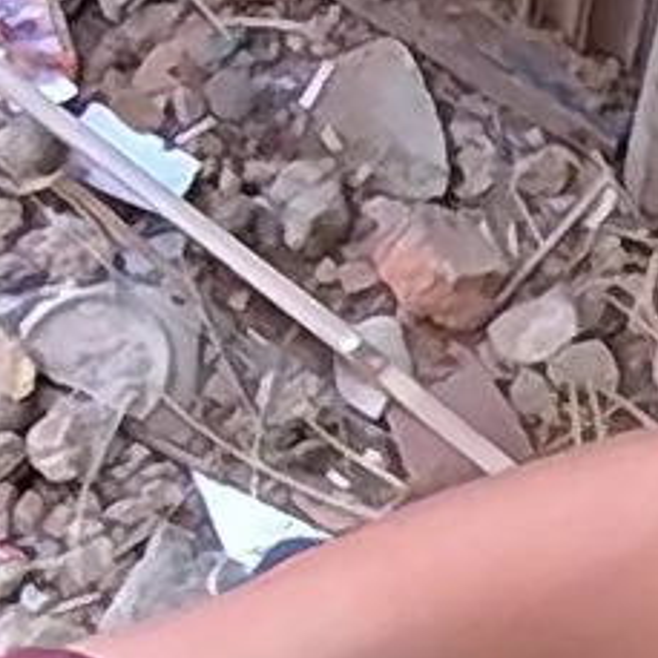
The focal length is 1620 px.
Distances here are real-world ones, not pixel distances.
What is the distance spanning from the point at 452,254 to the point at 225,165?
8.58 inches

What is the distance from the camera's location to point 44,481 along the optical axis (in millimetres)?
1143

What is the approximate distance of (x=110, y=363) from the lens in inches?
45.93

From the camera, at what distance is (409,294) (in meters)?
1.17

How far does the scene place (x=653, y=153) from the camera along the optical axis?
114.0 centimetres

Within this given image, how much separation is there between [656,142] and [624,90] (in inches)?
3.07

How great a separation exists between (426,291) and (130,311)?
21.5 centimetres

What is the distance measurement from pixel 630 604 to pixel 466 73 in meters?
0.96

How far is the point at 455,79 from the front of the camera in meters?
1.27

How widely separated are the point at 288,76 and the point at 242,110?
4.7 centimetres

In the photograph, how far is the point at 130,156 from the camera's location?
4.197 feet

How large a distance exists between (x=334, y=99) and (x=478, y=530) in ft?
3.18

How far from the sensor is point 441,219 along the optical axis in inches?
46.35

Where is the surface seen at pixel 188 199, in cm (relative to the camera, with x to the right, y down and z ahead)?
(-10.7, -9.9, 124.4)

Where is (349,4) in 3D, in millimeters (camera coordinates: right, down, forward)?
(17, -263, 1313)

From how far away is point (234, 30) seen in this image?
1.34 m

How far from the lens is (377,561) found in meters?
0.35

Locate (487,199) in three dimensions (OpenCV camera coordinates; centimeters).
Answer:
(12.2, -10.0, 125.1)
